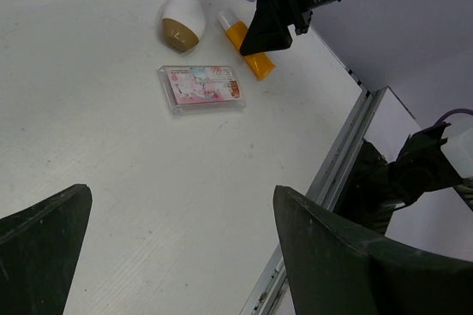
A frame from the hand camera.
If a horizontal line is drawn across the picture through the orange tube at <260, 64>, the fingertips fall below it.
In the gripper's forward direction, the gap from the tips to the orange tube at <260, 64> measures 34.9 centimeters.
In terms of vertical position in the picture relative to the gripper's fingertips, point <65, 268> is further down.
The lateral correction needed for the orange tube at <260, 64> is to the right.
